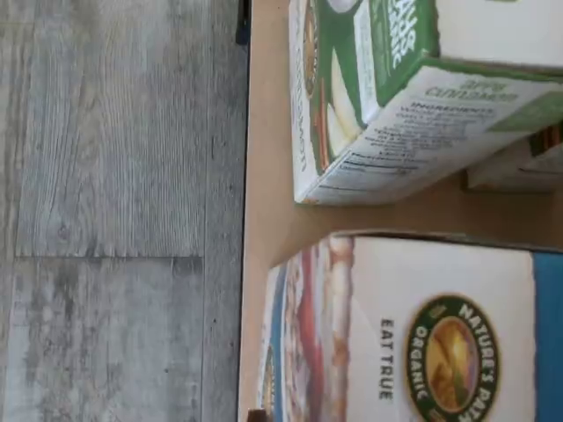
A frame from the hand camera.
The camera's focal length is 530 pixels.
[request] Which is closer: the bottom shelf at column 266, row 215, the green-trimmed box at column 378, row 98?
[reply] the green-trimmed box
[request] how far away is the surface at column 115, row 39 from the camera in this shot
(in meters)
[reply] 0.413 meters
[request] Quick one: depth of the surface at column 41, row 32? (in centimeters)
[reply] 40.8 centimeters
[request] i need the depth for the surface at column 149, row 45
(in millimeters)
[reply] 416 millimeters
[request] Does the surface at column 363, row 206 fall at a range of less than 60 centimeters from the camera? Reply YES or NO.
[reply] YES
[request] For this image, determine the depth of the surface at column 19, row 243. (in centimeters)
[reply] 38.1 centimeters
